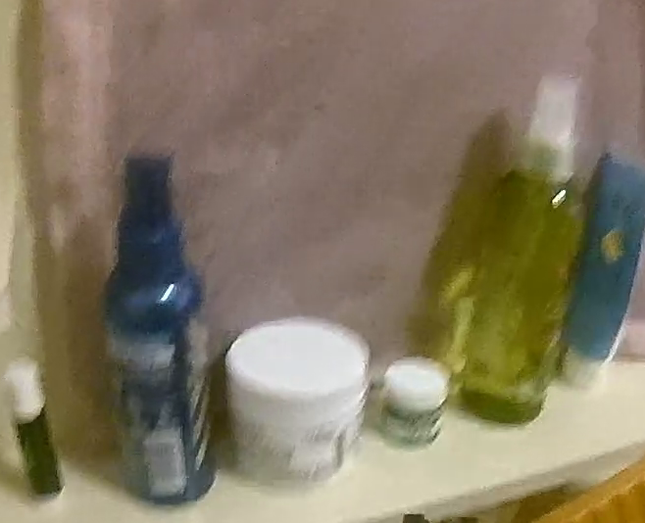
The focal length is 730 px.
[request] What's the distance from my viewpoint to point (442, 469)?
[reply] 34 cm.
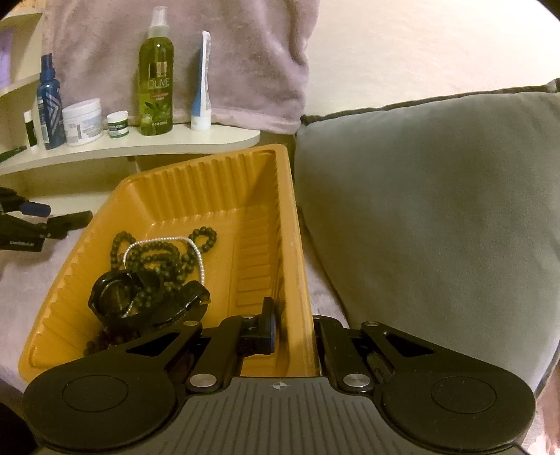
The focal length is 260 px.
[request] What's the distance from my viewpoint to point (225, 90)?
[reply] 32 cm.
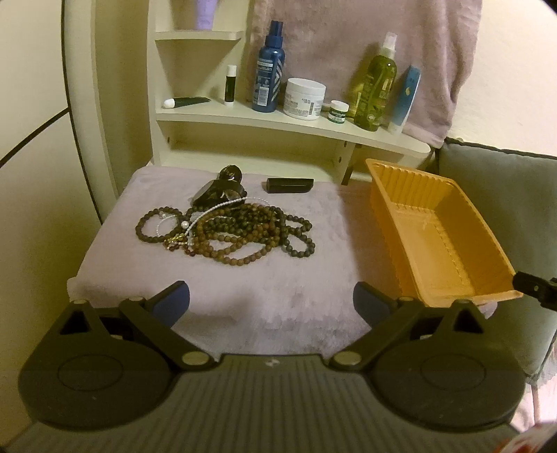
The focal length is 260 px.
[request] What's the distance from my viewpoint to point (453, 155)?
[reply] 43 cm.
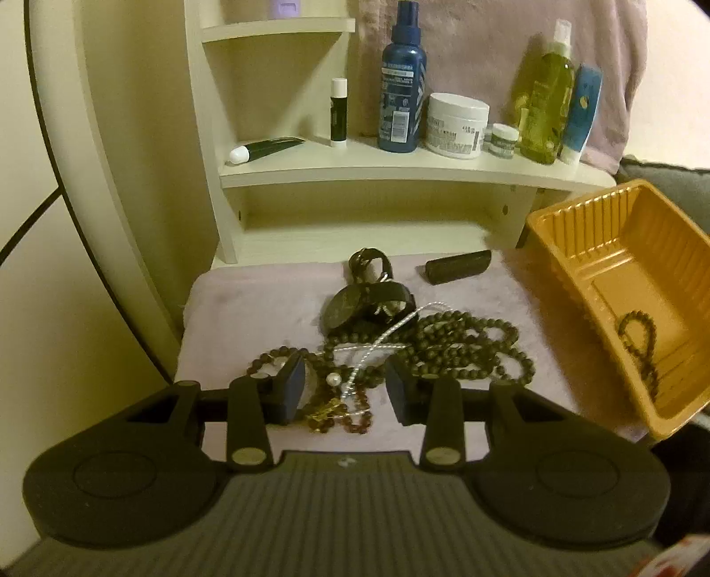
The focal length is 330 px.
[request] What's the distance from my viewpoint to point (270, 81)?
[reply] 29 cm.
